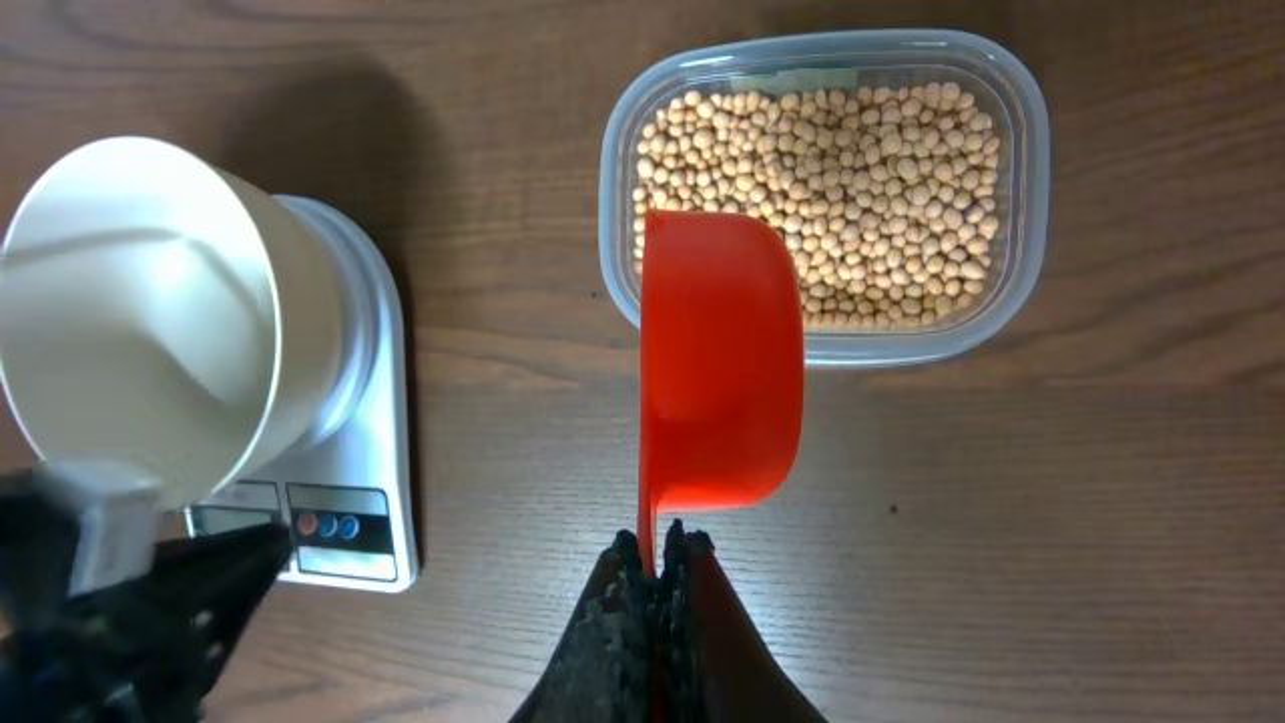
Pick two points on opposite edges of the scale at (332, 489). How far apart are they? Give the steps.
True span ≈ 19.9 cm
Edge pixels: (289, 582), (383, 258)
Span in pixels = √((383 − 289)² + (582 − 258)²) = 337 px
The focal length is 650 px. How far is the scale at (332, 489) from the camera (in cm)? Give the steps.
Depth = focal length × true span / span in pixels = 650 × 19.9 / 337 = 38.4 cm
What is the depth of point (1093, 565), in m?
0.284
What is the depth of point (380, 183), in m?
0.365
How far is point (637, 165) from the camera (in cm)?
26.3
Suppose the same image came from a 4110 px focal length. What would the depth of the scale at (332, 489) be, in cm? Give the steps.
Depth = focal length × true span / span in pixels = 4110 × 19.9 / 337 = 242.7 cm
